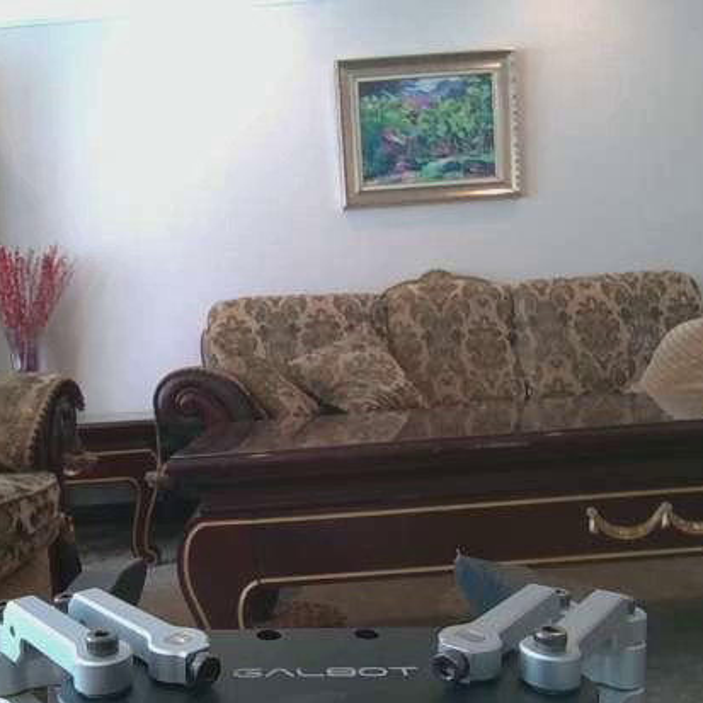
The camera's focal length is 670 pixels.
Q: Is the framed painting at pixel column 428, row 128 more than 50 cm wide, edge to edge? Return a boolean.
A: true
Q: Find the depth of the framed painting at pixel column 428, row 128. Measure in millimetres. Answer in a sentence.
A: The depth of the framed painting at pixel column 428, row 128 is 2968 mm.
